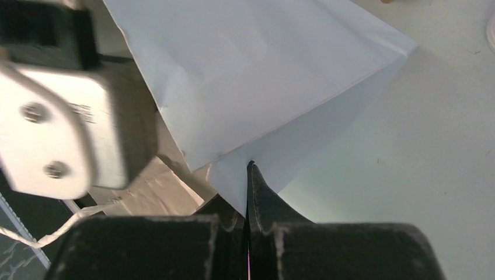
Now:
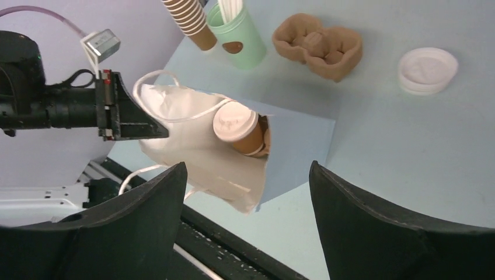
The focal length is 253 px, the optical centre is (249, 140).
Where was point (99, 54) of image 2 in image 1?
moved
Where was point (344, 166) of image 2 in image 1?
[357, 142]
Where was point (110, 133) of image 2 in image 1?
moved
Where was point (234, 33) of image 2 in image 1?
out of view
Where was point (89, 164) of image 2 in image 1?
out of view
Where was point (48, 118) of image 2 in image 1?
moved
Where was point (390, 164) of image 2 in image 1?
[430, 160]
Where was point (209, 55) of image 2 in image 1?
out of view
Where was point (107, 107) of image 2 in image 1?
moved
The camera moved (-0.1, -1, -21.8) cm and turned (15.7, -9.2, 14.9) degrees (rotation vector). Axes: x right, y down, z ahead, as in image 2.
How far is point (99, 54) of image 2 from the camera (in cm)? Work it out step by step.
In image 1: it moved, so can't triangulate
Depth by eye: about 34.4 cm
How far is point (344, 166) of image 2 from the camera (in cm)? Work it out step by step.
In image 1: (357, 142)
Lens distortion: small
Corrected for the turn = (357, 142) rotated by (-15.7, 9.2, -14.9) degrees = (418, 178)
Shift in x = 418 - 344 = 74 px
Pixels from centre = 418 - 249 = 169 px
Depth = (focal length * move right - pixels from centre * move ahead) / shift = (253 * (-0.1) - 169 * (-21.8)) / 74 = (-25.3 - (-3684.2)) / 74 = 3658.9 / 74 = 49.4 cm
